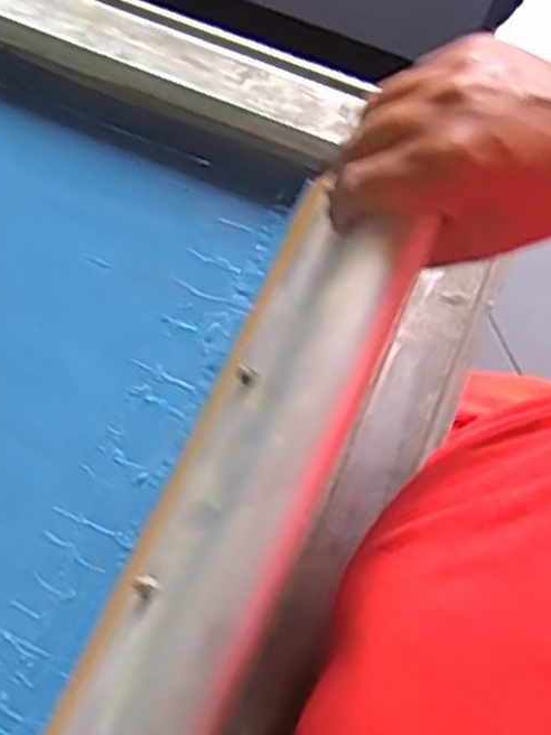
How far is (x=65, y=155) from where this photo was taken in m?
0.491

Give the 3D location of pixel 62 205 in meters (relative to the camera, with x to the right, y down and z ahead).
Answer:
(-0.120, -0.091, 0.485)

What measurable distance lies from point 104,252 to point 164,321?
0.168ft

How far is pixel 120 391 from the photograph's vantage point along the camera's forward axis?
0.463 metres

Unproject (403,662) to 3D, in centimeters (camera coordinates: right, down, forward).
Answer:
(4.1, 9.6, 31.2)

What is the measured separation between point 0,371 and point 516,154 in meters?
0.282

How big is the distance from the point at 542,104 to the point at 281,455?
0.539 feet

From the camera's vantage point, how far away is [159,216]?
48.3cm

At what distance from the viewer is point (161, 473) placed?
453 mm

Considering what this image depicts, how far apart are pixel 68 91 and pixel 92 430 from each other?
19.7 cm

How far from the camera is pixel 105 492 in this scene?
451 millimetres

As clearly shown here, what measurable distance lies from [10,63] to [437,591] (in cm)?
37.4

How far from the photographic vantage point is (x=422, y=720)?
294 millimetres

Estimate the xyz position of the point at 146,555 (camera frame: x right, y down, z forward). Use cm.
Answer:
(-5.8, 8.1, 40.2)

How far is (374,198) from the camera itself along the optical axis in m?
0.346

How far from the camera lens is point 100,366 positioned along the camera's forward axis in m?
0.466

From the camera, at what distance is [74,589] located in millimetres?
440
